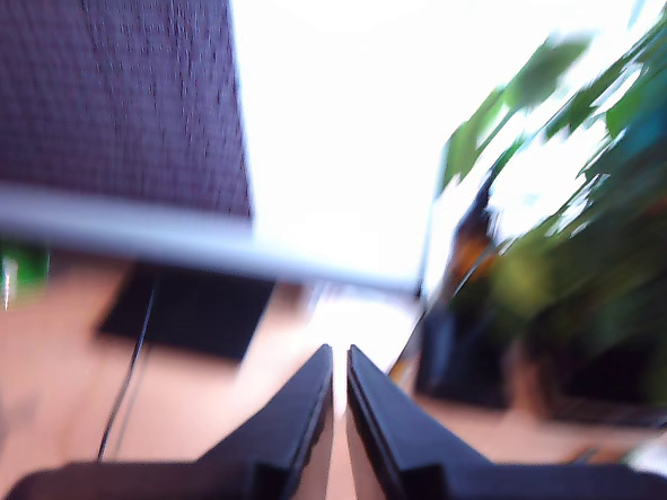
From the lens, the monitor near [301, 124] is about 14.8 in away.
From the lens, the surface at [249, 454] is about 3.2 in away.
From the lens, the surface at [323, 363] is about 4.6 in away.
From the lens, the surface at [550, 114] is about 16.4 in away.
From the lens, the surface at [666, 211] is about 14.1 in away.
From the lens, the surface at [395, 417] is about 3.6 in away.
